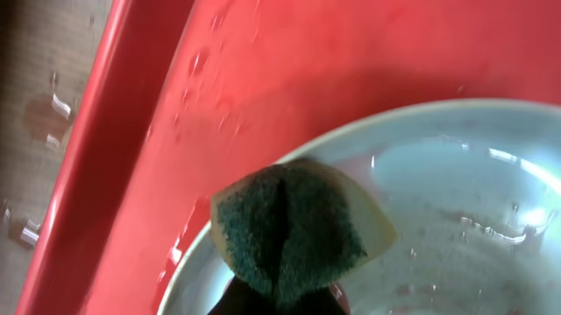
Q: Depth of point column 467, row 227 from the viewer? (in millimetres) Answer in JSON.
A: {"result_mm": 94}
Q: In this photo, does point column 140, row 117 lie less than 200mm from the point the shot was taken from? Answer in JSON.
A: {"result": true}
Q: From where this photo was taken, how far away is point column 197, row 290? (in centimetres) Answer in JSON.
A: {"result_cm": 9.9}
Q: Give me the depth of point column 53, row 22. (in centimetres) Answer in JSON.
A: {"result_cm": 8.8}
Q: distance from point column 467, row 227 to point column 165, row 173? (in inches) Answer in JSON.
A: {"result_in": 4.0}
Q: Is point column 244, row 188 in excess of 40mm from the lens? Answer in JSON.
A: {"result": true}
